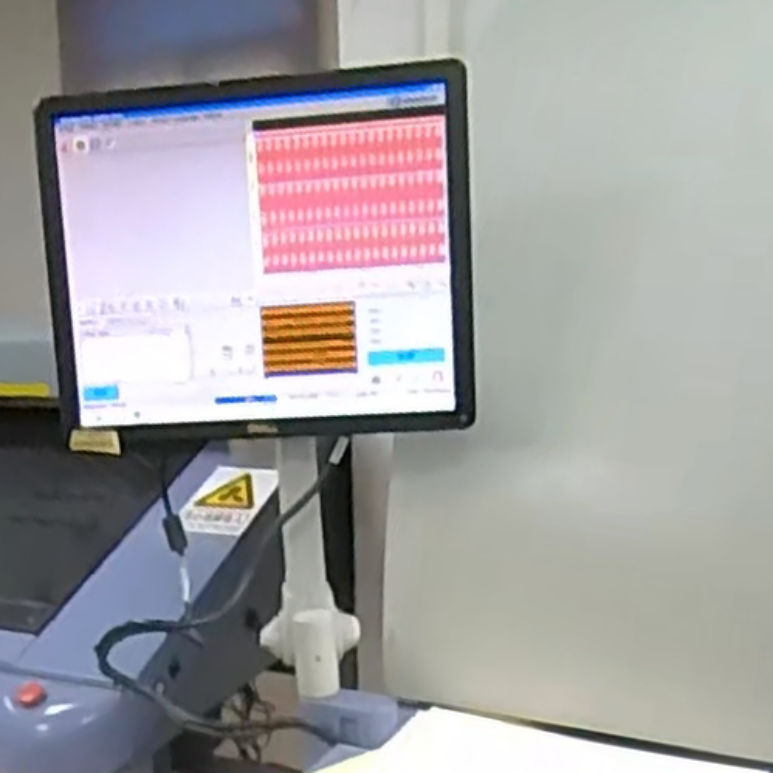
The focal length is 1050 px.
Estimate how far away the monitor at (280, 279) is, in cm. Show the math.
Edges: (44, 255), (472, 255)
Real size ≈ 37.7 cm
Size in pixels = 472 - 44 = 428 px
Depth = focal length * real size / size in pixels = 1050 * 37.7 / 428 = 92.5 cm
